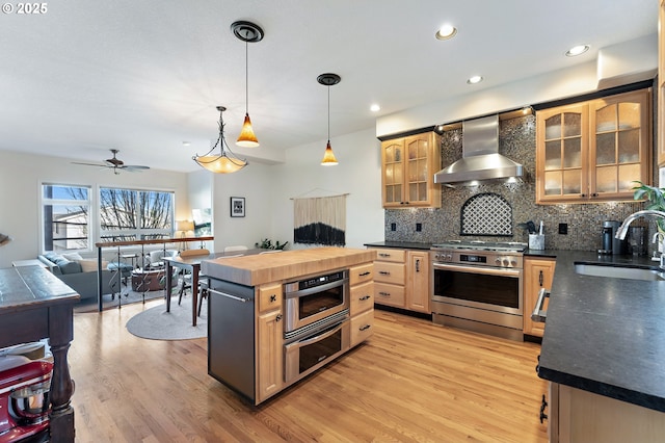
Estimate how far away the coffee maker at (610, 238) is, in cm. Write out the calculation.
Edges: (613, 220), (613, 254)
True size ~ 32.7 cm
Size in the image = 254 - 220 = 34 px
Focal length ~ 290 px
Distance from the camera = focal length * true size / size in the image = 290 * 32.7 / 34 = 278.9 cm
